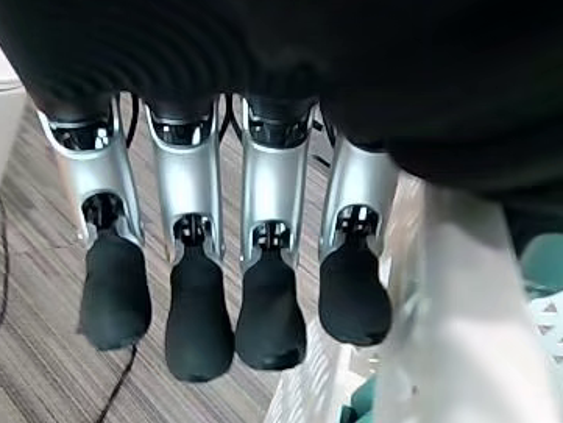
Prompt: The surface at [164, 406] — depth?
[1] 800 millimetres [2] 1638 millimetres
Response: 1

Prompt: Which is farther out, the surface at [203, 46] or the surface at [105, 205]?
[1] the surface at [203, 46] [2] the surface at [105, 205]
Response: 2

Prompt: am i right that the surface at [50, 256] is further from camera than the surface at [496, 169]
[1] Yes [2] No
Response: 1

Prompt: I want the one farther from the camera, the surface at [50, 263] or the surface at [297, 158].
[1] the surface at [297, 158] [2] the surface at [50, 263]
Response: 2

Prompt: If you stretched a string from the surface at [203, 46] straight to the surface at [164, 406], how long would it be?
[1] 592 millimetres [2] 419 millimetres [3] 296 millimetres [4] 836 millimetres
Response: 4

